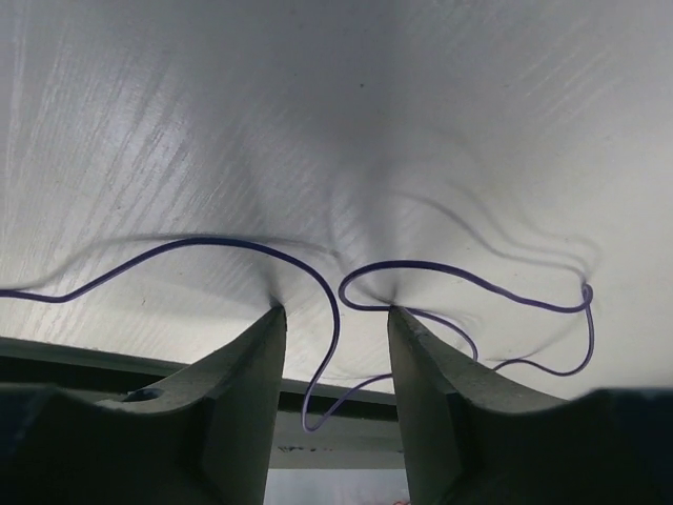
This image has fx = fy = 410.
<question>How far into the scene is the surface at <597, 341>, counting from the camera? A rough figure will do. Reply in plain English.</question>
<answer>The surface at <597, 341> is at a depth of 20 cm.</answer>
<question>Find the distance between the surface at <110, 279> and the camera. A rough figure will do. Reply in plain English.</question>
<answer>Seen from the camera, the surface at <110, 279> lies at a depth of 12 cm.</answer>
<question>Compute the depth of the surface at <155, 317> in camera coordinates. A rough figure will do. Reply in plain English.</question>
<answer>The depth of the surface at <155, 317> is 14 cm.</answer>
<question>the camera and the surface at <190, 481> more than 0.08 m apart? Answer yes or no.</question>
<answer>no</answer>
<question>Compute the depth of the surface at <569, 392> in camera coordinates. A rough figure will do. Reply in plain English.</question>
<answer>In this image, the depth of the surface at <569, 392> is roughly 28 cm.</answer>
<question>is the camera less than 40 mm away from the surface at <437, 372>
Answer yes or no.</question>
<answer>no</answer>
